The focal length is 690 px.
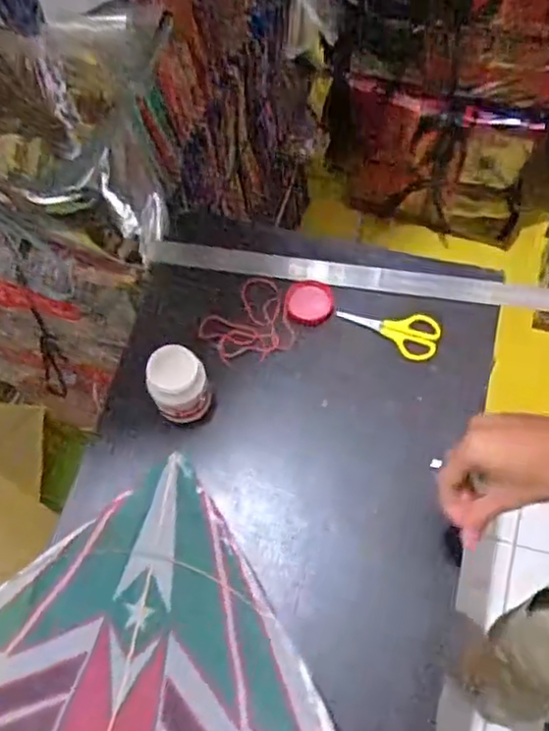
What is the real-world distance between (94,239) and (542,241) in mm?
1169

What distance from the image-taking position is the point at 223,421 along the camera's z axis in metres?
0.734

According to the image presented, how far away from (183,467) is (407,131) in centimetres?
105.8

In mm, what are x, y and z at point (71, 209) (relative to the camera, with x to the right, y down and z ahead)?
(-220, -169, 755)

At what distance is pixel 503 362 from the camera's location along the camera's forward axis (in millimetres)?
1510

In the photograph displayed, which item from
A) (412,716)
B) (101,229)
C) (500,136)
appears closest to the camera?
(412,716)

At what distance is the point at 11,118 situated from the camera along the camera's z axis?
2.082 ft

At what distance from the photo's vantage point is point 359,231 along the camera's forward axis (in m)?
1.699

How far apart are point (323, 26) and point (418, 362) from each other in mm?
725

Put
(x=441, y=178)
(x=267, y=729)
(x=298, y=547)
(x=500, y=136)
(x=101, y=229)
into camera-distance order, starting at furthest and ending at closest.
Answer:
(x=441, y=178), (x=500, y=136), (x=101, y=229), (x=298, y=547), (x=267, y=729)

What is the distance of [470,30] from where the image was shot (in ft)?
3.925

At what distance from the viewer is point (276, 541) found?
683 millimetres

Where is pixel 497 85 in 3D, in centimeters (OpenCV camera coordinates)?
(41.2, -51.7, 128.0)

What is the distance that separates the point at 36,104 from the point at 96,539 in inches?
15.71

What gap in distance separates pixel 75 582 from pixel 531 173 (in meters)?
1.263

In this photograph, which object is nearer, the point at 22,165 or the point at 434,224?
the point at 22,165

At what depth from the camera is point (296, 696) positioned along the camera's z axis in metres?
0.514

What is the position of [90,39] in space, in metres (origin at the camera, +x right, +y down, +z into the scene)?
(-0.146, -0.259, 0.555)

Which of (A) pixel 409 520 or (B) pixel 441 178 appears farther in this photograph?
(B) pixel 441 178

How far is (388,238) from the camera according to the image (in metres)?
1.689

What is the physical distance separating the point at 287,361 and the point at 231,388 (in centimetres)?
6.8

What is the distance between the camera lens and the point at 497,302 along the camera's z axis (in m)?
0.765

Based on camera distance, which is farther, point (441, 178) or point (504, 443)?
point (441, 178)
